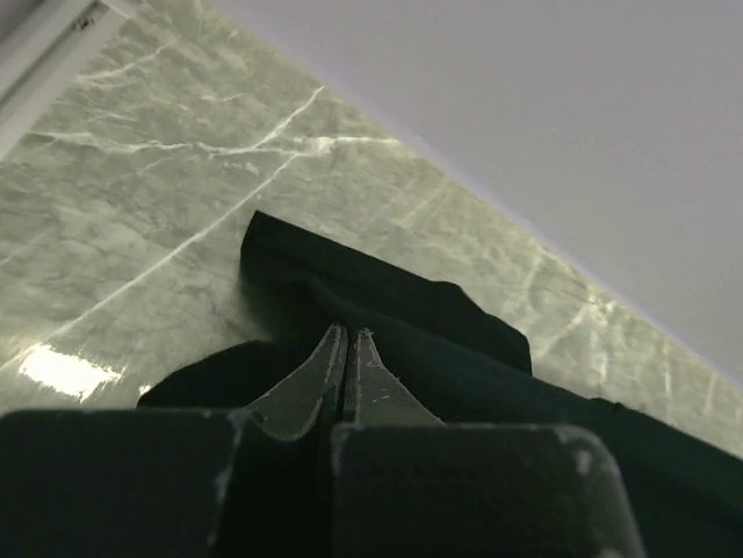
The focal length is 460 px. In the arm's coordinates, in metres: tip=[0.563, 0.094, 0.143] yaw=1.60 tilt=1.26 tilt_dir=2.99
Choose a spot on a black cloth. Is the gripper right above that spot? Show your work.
Black cloth: pixel (462, 360)
Going straight down, the gripper lands at: (247, 375)
Error right in the picture ~ 0.115 m
Error up in the picture ~ 0.013 m
Picture right, in the arm's axes = (cos(yaw), sin(yaw)) = (cos(1.60), sin(1.60)) = (-0.029, 1.000)
Picture up, in the arm's axes = (-sin(yaw), cos(yaw)) = (-1.000, -0.029)
Move = error right * picture right + error up * picture up = 0.115 * (-0.029, 1.000) + 0.013 * (-1.000, -0.029) = (-0.016, 0.115) m
New position = tip + move = (0.563, 0.094) + (-0.016, 0.115) = (0.547, 0.209) m
Distance to move = sqrt((-0.016)**2 + 0.115**2) = 0.116 m
Lined up (within 0.02 m)? 0.116 >= 0.02, so no
